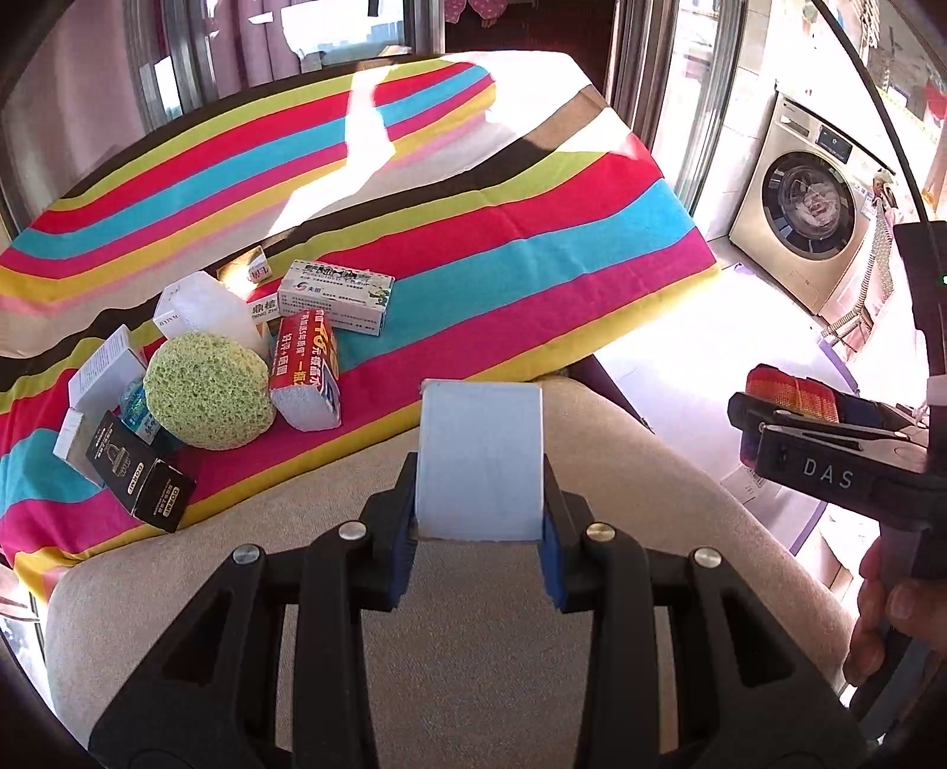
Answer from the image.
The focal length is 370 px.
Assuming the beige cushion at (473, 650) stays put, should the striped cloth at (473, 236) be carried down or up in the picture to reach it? down
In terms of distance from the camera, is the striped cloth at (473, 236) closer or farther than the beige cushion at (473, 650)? farther
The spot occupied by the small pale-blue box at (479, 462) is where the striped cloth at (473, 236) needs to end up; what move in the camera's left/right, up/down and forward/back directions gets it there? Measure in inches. right by 0.2, down by 5.5 and back by 8.3
